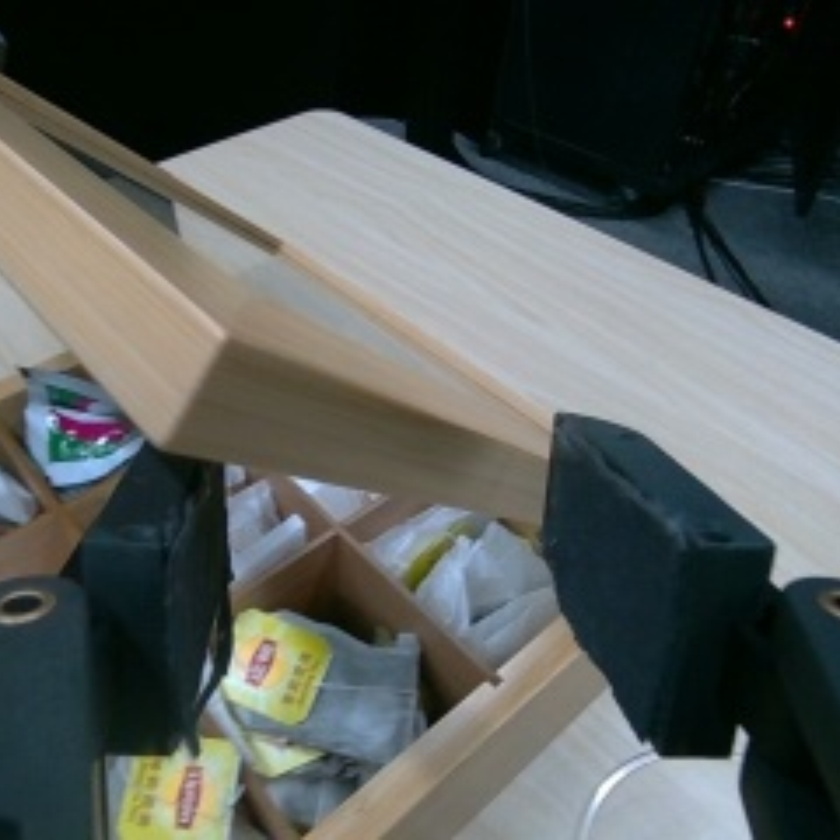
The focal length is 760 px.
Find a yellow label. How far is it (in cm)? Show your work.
Position in the image: (281, 656)
Edges: (256, 708), (290, 623)
Size in the image = √((290 − 256)² + (708 − 623)²) = 92 px
Real size ≈ 2.7 cm
Distance from the camera = focal length × real size ÷ size in the image = 760 × 2.7 ÷ 92 = 22.3 cm
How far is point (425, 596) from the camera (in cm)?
24.2
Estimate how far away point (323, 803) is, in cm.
22.6
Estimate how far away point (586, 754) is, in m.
0.273
